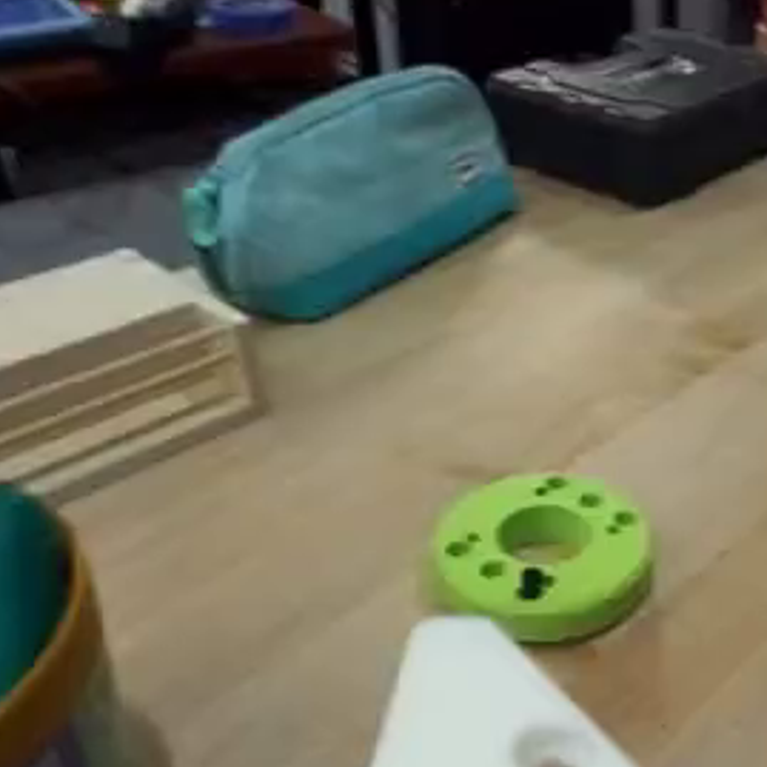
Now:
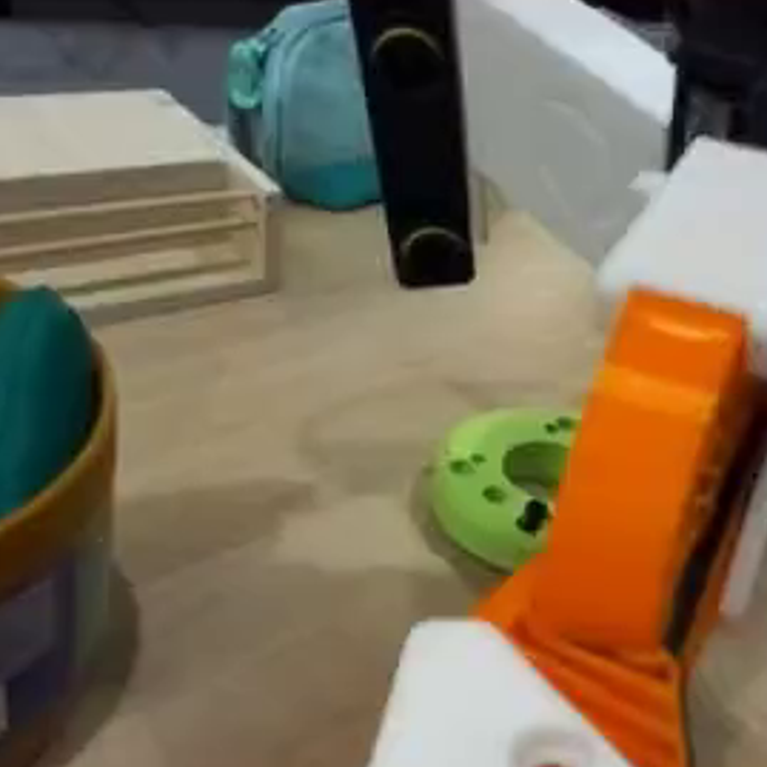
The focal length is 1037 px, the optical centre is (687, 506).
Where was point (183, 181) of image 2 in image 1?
[158, 331]
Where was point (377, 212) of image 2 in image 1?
[353, 312]
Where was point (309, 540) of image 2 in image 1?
[323, 652]
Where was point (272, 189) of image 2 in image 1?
[240, 319]
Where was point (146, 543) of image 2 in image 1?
[173, 686]
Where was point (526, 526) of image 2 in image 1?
[526, 594]
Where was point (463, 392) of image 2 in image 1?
[460, 473]
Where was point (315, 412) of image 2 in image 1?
[316, 523]
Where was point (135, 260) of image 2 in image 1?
[127, 416]
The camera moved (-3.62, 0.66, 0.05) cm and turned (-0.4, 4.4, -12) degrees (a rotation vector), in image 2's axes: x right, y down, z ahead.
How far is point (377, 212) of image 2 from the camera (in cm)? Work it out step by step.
Match in image 1: (353, 312)
Lens distortion: small
Corrected for the turn = (353, 312) rotated by (0.4, -4.4, 12) degrees = (313, 224)
Disparity in x = 313 - 377 = -64 px
Pixels from centre = 313 - 687 = -374 px
Depth = (focal length * move right - pixels from centre * move ahead) / disparity = (1037 * (-3.62) - (-374) * 0.05) / (-64) = (-3753.94 - (-18.7)) / (-64) = -3735.24 / (-64) = 58.4 cm
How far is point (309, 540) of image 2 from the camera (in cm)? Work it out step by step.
Match in image 1: (323, 652)
Lens distortion: small
Corrected for the turn = (323, 652) rotated by (0.4, -4.4, 12) degrees = (209, 559)
Disparity in x = 209 - 309 = -100 px
Pixels from centre = 209 - 687 = -478 px
Depth = (focal length * move right - pixels from centre * move ahead) / disparity = (1037 * (-3.62) - (-478) * 0.05) / (-100) = (-3753.94 - (-23.9)) / (-100) = -3730.04 / (-100) = 37.3 cm
